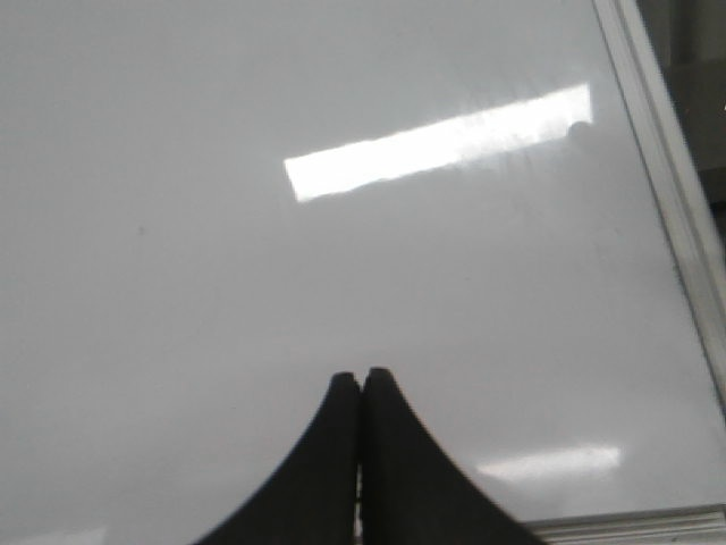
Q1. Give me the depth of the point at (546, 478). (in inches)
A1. roughly 8.7 inches

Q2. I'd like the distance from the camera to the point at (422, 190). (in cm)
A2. roughly 27.0 centimetres

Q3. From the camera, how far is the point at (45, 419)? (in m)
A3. roughly 0.261 metres

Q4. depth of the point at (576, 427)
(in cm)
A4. roughly 22.5 centimetres

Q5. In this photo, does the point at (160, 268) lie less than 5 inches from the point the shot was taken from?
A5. no

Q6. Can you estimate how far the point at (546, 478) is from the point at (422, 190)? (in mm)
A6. roughly 137 millimetres

